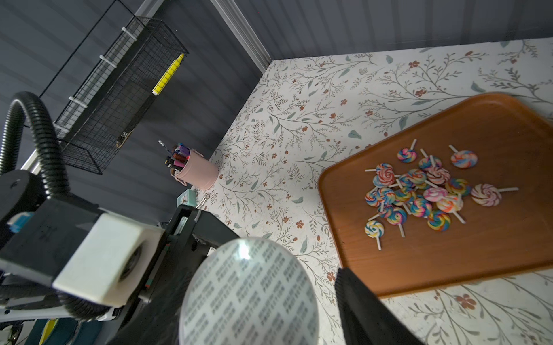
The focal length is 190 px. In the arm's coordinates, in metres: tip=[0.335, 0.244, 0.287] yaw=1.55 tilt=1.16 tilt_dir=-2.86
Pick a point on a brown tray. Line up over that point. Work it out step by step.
Brown tray: at (449, 262)
Where the gripper would land: (269, 279)
Offset right in the image ≈ 0.103 m
Offset up in the image ≈ 0.040 m
Image right, in the arm's axes = (cos(yaw), sin(yaw)) = (cos(1.55), sin(1.55)) = (0.021, 1.000)
Image up, in the arm's axes = (-sin(yaw), cos(yaw)) = (-1.000, 0.021)
Move = offset right * image right + offset up * image up = 0.103 * (0.021, 1.000) + 0.040 * (-1.000, 0.021) = (-0.038, 0.104) m
Target = tip + move = (0.335, 0.244) + (-0.038, 0.104) = (0.297, 0.348) m
Distance to move = sqrt((-0.038)^2 + 0.104^2) = 0.111 m
Lined up to begin with (within 0.02 m)? 0.111 >= 0.02, so no
